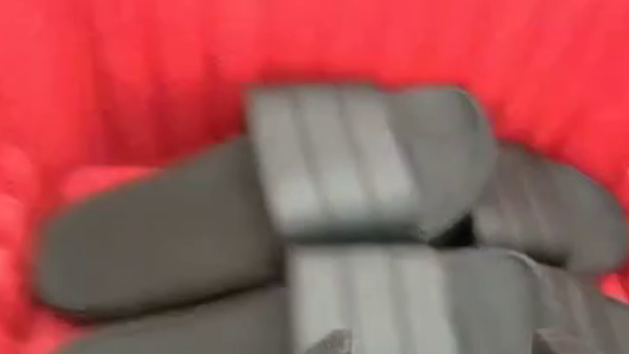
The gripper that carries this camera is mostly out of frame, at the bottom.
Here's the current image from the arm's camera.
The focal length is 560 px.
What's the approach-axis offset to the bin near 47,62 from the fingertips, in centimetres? approximately 20.1 centimetres
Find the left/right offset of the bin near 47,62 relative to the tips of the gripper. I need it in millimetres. 186 millimetres left
